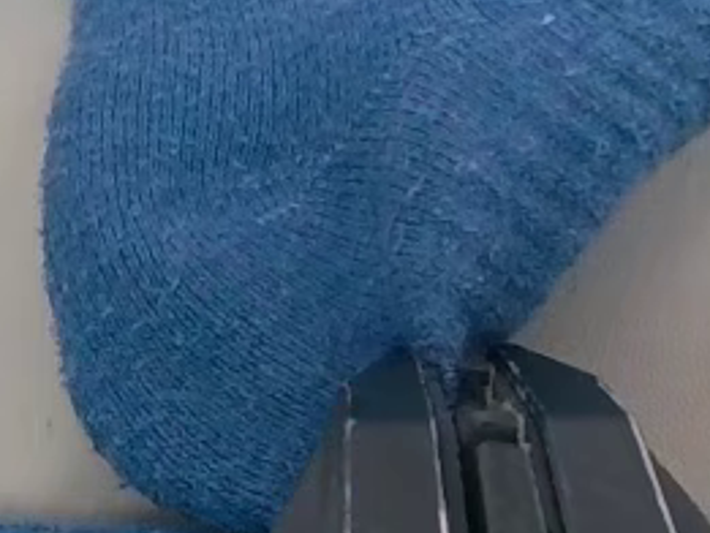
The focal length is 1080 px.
**For this image, determine the depth of point (333, 183).**
10.7 cm

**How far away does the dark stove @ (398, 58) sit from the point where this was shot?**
dark stove not found

**How far back from the lens is the fabric @ (387, 33)?**
11.4 cm

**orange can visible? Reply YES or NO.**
NO

